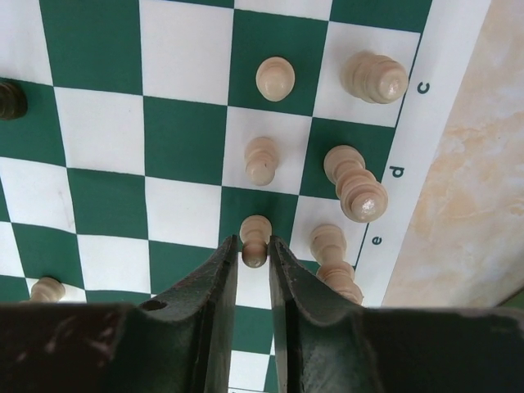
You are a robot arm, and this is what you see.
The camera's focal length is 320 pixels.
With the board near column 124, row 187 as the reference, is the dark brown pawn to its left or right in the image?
left

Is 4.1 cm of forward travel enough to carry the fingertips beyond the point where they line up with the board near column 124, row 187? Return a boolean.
true

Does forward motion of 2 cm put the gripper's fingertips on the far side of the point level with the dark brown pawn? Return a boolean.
false

